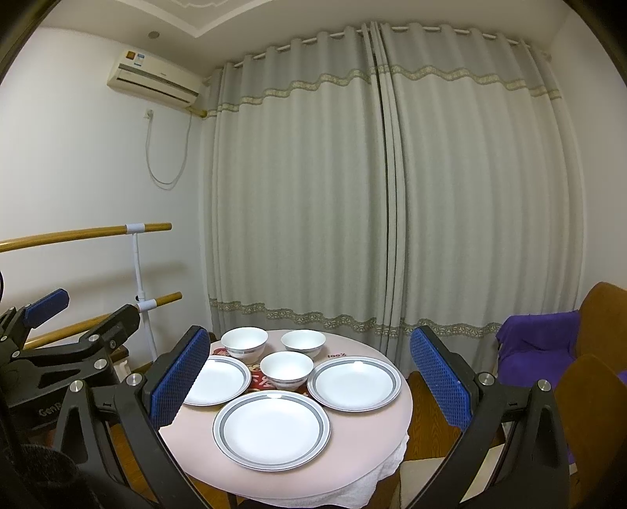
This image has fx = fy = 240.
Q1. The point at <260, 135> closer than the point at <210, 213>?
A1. Yes

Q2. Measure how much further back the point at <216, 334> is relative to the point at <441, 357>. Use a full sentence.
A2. With the point at <441, 357> set to zero depth, the point at <216, 334> sits at 6 ft.

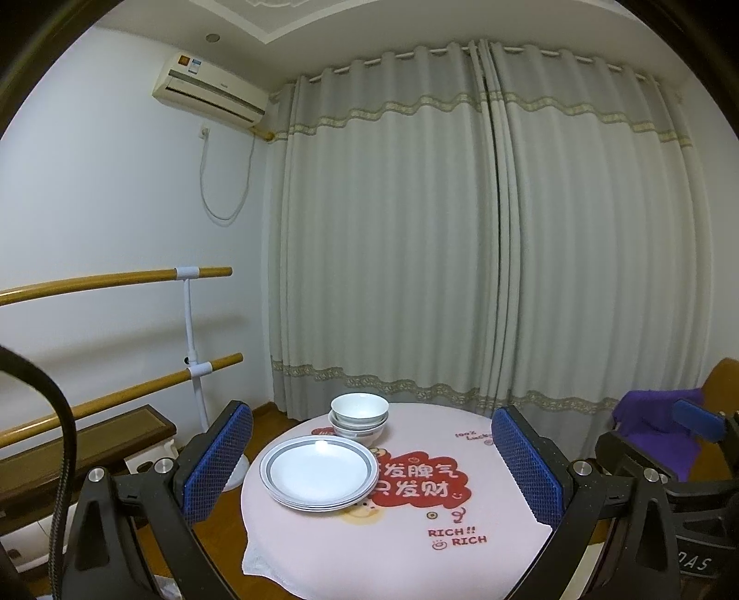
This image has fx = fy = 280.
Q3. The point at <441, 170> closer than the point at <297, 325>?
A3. Yes

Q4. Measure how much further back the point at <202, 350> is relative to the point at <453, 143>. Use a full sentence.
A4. With the point at <453, 143> set to zero depth, the point at <202, 350> sits at 1 ft.

